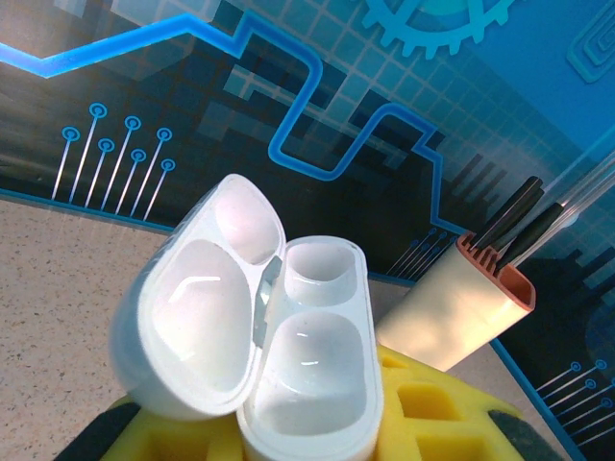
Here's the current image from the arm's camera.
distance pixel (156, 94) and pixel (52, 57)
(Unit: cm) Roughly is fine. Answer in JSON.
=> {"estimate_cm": 10}
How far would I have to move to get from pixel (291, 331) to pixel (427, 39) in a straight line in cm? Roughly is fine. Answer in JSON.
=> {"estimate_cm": 51}
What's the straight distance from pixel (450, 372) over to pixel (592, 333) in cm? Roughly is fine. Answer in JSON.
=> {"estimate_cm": 33}
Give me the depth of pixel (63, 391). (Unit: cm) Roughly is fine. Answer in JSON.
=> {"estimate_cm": 31}
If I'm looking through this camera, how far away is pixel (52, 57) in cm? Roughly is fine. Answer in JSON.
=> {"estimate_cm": 37}
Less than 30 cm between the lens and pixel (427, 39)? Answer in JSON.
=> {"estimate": false}
